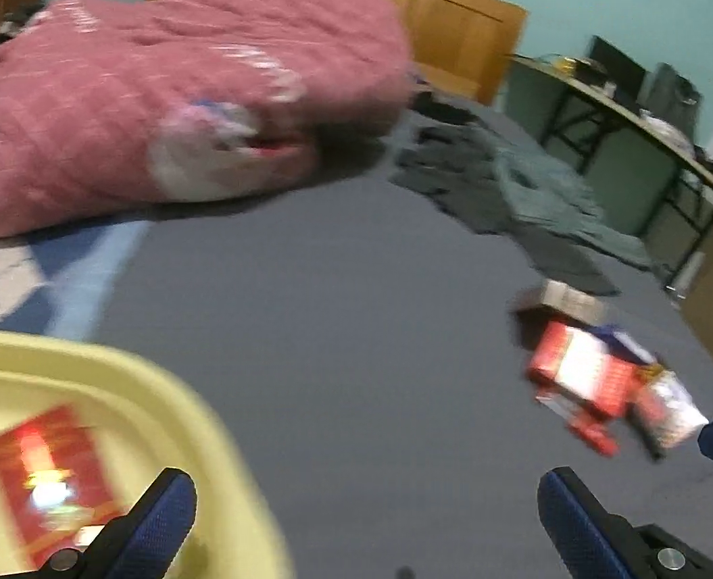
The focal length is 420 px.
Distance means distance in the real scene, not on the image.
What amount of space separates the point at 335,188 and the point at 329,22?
0.221 m

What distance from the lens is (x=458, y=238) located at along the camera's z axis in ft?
1.429

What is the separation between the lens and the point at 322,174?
0.479 metres

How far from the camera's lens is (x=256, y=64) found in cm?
35.8

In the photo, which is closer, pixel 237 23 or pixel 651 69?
pixel 237 23

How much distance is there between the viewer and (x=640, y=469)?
0.776 feet

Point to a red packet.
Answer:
[47, 477]

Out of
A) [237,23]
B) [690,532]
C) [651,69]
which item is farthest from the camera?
[651,69]

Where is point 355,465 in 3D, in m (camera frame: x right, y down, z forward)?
(-0.001, 0.088, 0.201)

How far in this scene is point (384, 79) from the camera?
1.400 feet

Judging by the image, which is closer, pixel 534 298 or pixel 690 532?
pixel 690 532

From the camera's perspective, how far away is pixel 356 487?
0.191 meters

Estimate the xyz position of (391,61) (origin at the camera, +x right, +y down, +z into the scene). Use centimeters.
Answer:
(3.7, -26.2, 43.4)

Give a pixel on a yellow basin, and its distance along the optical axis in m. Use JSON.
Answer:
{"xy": [219, 430], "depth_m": 0.199}

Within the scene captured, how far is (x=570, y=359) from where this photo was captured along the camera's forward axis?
0.953 ft

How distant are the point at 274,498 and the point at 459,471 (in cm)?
10.1

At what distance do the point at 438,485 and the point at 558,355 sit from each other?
0.499 feet

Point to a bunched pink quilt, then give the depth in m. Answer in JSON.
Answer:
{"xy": [186, 92], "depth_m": 0.317}

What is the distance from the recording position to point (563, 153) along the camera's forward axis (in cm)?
155.9

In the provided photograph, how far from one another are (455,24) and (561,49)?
0.431 m

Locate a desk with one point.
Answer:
(631,119)
